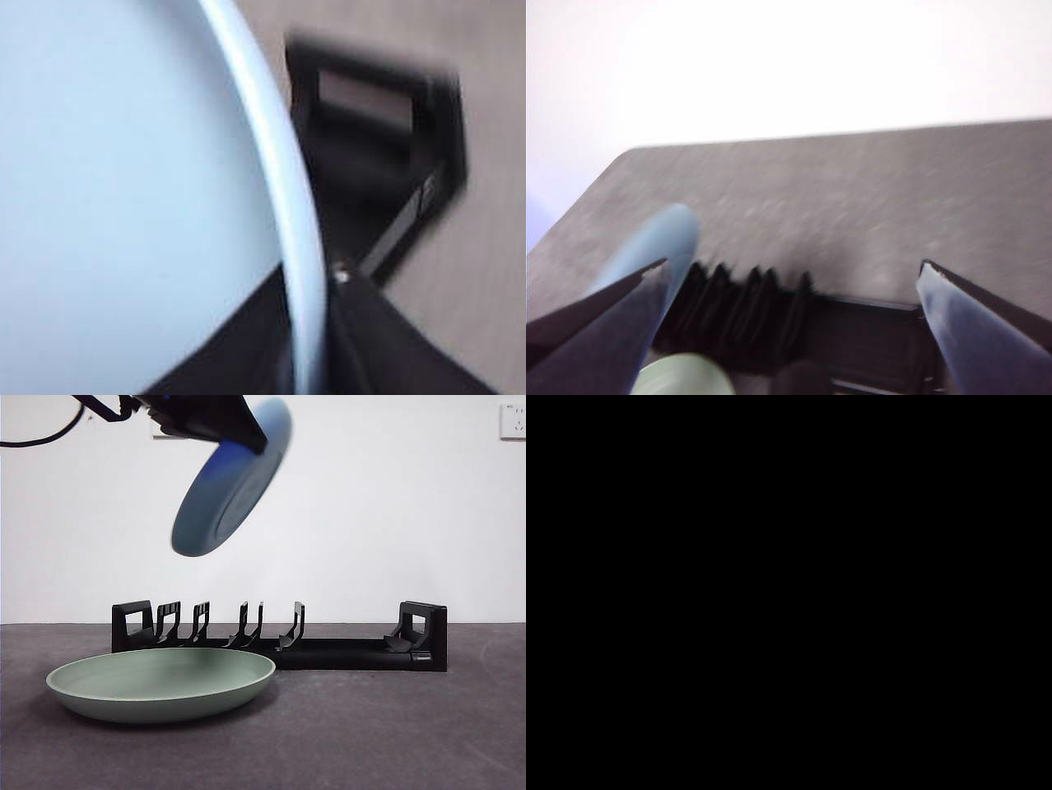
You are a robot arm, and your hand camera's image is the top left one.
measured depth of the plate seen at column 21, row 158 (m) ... 0.196
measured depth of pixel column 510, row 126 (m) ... 0.486
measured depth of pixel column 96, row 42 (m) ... 0.173
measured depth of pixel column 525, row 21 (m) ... 0.561
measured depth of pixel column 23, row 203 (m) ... 0.197
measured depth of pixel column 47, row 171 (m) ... 0.190
